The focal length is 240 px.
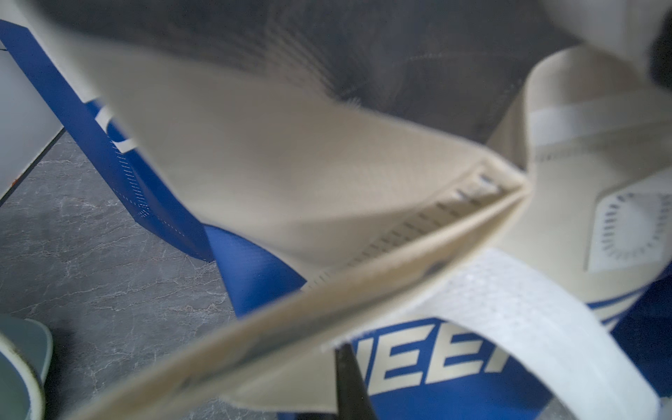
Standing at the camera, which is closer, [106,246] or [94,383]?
[94,383]

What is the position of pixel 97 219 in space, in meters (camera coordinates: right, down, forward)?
(-0.293, 0.008, 0.291)

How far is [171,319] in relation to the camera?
9.32 inches

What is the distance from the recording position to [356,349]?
0.083 meters

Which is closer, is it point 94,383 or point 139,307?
point 94,383

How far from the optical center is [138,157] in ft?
0.488

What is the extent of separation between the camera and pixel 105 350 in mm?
216

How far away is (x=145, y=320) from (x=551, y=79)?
32.5 centimetres

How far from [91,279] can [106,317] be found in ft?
0.163

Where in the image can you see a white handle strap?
(508, 309)

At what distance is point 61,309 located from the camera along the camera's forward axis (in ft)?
0.760

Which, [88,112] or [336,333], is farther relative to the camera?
[88,112]

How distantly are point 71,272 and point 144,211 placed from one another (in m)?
0.108

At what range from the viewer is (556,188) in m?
0.061

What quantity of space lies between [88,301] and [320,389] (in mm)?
303

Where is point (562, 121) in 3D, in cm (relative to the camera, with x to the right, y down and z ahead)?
(5.5, -2.1, 5.6)

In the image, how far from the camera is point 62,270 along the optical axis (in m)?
0.252

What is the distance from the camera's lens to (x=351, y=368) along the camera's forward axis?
0.237 feet
